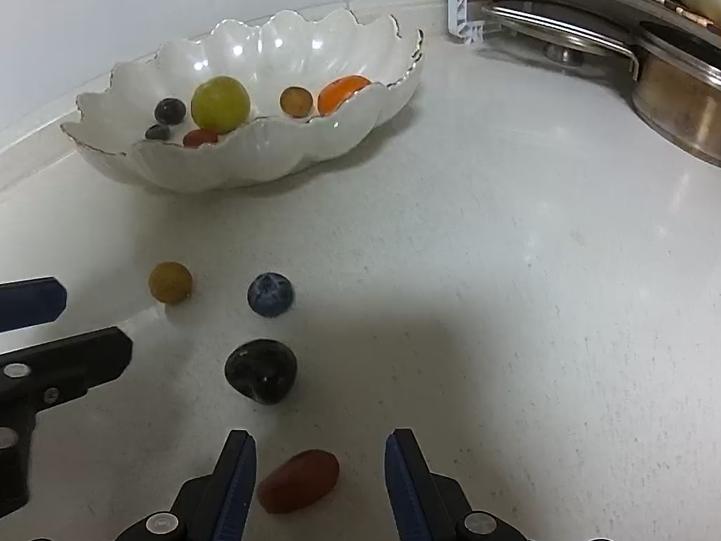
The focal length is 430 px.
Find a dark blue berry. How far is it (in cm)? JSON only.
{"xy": [269, 294], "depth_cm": 20.4}
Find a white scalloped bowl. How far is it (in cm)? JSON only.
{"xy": [285, 53], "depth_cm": 36.8}
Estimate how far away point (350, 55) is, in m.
0.338
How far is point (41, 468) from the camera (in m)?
0.175
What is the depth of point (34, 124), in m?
0.352
